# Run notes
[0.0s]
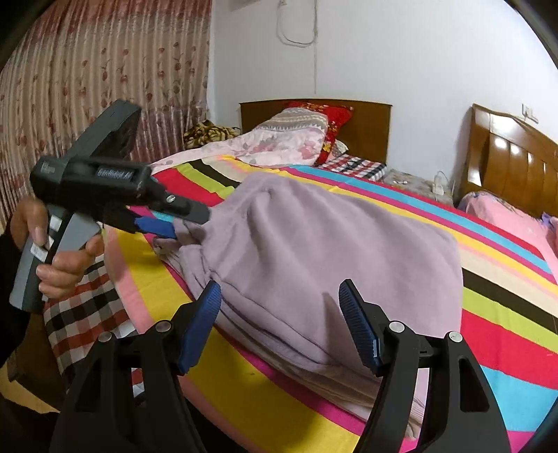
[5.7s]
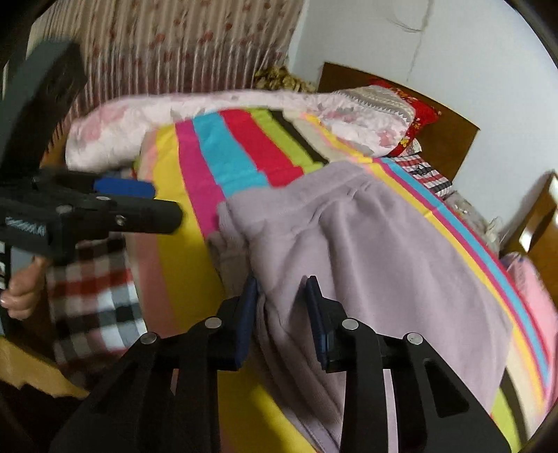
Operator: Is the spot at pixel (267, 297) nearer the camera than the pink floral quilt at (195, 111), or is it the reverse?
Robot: The spot at pixel (267, 297)
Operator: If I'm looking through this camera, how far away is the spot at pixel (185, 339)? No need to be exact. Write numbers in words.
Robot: Seven centimetres
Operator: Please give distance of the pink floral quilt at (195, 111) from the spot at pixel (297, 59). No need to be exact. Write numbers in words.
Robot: One hundred ninety-six centimetres
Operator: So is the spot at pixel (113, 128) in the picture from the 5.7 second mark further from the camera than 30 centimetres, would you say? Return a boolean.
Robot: True
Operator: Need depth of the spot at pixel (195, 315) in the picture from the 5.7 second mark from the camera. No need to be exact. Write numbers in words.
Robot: Fourteen centimetres
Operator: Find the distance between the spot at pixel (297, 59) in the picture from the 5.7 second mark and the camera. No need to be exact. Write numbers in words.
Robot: One hundred eighty-one centimetres
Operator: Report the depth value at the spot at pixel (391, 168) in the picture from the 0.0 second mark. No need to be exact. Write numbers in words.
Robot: One hundred forty-two centimetres
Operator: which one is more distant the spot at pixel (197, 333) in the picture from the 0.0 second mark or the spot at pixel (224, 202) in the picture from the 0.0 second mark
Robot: The spot at pixel (224, 202) in the picture from the 0.0 second mark
